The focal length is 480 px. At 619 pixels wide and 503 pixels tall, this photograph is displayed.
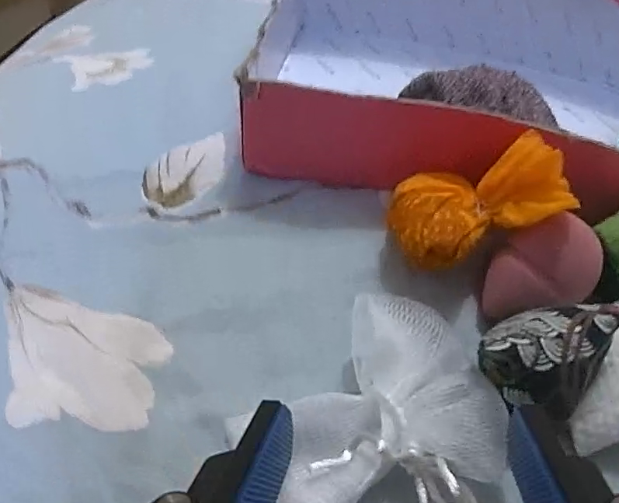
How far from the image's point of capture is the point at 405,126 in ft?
0.577

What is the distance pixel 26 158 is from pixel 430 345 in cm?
20.4

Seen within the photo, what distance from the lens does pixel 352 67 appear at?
273mm

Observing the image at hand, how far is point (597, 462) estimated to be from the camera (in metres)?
0.122

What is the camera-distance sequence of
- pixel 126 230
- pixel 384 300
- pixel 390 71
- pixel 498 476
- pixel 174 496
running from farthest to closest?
pixel 390 71
pixel 126 230
pixel 384 300
pixel 498 476
pixel 174 496

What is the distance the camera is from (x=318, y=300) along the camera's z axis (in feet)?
0.538

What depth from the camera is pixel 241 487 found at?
82mm

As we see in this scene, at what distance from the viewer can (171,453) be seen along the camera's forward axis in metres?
0.126

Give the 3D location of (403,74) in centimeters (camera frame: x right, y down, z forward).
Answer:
(5.4, -10.9, 27.2)

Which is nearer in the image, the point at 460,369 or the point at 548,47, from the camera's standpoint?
the point at 460,369

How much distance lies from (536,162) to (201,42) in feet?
0.812

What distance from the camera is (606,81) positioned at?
0.298 m

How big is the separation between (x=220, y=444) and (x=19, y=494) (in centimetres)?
6.5

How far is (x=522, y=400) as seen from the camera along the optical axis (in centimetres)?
12.3

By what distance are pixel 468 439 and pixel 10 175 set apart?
22.0 cm

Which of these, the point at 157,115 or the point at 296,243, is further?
the point at 157,115

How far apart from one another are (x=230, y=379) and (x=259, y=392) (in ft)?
0.034

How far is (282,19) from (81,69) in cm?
13.7

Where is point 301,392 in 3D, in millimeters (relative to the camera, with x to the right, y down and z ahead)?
(-3, 43, 140)

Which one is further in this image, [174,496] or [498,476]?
[498,476]

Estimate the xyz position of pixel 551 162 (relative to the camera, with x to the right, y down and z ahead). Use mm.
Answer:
(85, -34, 152)

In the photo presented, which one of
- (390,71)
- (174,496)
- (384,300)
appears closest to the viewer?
(174,496)

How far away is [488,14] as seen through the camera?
0.283 m
